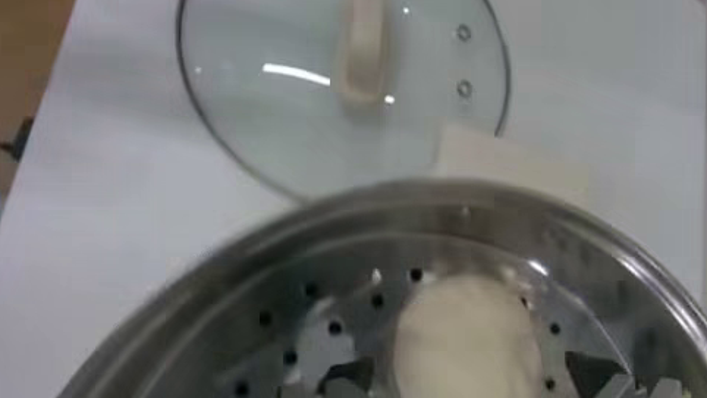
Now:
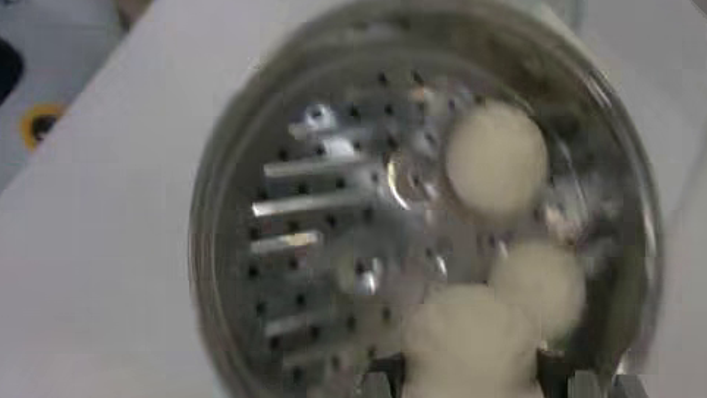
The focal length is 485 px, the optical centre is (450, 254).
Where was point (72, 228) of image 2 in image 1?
out of view
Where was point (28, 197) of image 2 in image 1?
out of view
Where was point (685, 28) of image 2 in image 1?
[633, 4]
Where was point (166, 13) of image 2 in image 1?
[2, 285]
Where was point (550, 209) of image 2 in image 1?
[563, 368]
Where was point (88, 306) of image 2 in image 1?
out of view
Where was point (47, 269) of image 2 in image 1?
out of view
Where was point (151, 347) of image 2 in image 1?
out of view
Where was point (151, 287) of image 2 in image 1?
out of view
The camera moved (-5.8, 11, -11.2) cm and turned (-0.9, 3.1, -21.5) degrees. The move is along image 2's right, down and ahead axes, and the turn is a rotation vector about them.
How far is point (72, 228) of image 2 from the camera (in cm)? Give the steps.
Same point in image 1: out of view, so can't triangulate
Depth ≈ 38.8 cm
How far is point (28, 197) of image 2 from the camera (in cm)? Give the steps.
Same point in image 1: out of view, so can't triangulate
Depth ≈ 37.8 cm
